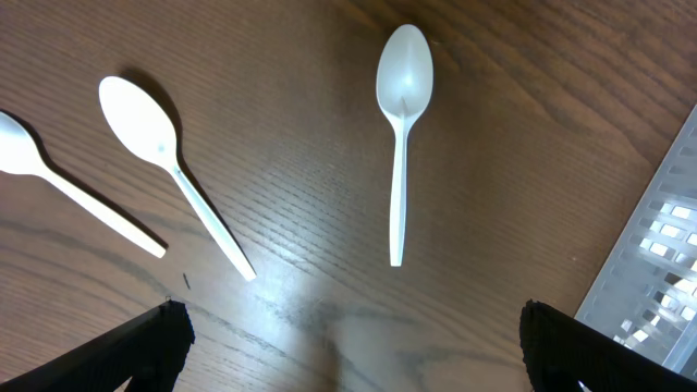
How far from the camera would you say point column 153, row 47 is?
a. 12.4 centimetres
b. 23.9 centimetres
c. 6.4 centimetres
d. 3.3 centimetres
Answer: b
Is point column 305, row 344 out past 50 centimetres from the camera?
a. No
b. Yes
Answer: a
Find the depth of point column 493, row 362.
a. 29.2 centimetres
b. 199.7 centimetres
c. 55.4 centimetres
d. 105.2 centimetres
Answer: a
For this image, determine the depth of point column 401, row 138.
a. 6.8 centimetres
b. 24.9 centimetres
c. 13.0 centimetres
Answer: b
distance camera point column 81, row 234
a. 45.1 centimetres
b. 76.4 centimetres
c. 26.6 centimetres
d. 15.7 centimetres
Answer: c
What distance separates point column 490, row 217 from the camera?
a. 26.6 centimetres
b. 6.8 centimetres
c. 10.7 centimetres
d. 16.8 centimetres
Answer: a
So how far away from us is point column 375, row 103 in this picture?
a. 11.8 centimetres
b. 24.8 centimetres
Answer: b
